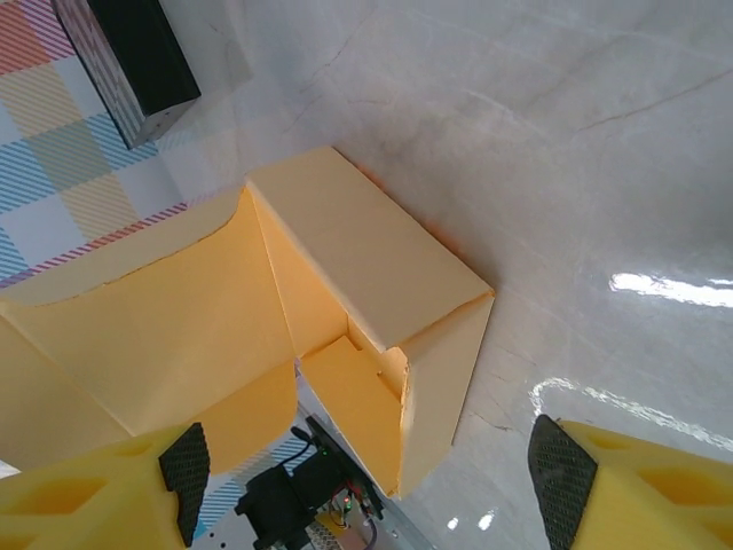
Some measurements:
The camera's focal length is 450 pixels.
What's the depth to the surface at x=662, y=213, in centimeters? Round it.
9 centimeters.
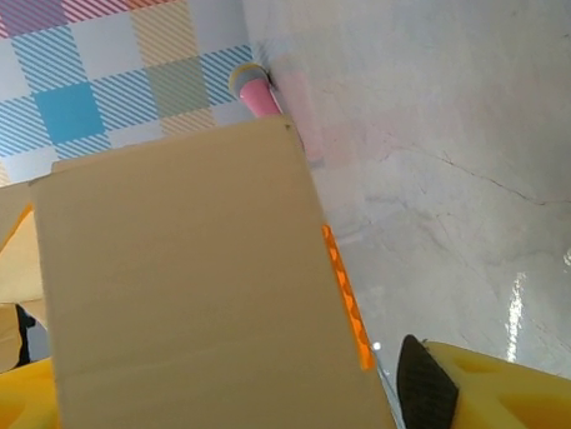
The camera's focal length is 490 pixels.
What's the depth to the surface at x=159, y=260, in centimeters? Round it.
7 centimeters.
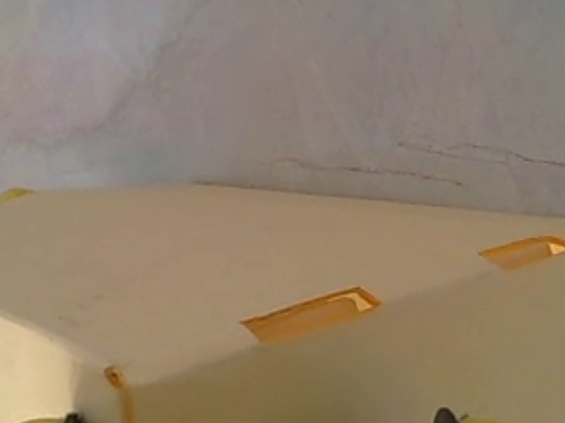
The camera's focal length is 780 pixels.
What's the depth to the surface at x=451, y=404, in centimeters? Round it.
11 centimeters.
